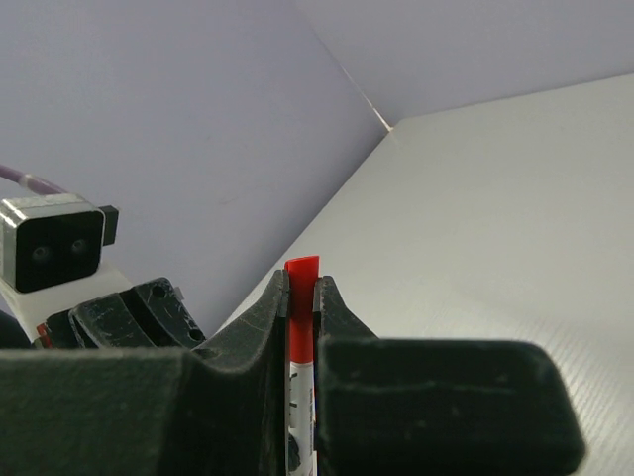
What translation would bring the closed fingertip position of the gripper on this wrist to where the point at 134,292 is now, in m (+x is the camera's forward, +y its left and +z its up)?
(0.056, 0.098, -0.013)

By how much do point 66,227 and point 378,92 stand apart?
74.7 cm

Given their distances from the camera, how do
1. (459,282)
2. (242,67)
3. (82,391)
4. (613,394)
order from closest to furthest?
(82,391) < (613,394) < (459,282) < (242,67)

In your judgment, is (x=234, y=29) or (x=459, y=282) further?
(x=234, y=29)

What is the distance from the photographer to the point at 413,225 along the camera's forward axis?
1.816 ft

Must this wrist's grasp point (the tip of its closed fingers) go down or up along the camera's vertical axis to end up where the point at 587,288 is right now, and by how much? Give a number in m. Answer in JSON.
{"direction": "down", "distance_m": 0.028}

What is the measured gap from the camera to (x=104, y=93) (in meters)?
0.641

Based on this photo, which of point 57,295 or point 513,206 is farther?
point 513,206

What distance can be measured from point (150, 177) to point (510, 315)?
61.3 cm

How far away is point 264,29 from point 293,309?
0.747 m

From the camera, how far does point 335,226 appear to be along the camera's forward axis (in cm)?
70.6

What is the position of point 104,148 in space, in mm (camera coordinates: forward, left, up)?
(651, 371, 146)

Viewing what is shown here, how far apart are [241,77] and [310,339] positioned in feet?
2.302

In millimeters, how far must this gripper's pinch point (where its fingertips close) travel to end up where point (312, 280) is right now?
5

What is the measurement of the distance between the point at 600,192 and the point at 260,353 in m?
0.426

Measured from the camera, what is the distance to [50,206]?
19.3cm

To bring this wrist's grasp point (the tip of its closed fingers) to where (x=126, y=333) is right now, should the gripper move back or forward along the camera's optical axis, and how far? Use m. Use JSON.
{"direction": "forward", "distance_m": 0.039}

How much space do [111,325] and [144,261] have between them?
0.564 m

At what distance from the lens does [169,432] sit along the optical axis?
38 millimetres

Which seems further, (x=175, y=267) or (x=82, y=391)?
(x=175, y=267)

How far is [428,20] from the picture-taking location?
0.605 metres

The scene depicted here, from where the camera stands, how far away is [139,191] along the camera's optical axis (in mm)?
685

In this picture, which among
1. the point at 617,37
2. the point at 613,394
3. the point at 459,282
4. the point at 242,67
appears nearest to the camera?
the point at 613,394

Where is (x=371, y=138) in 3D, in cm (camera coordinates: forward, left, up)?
(89.7, -10.9, 22.3)

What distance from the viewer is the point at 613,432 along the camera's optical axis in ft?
0.811

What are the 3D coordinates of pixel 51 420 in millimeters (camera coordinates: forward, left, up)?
(31, 22, -15)

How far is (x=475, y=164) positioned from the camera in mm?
555
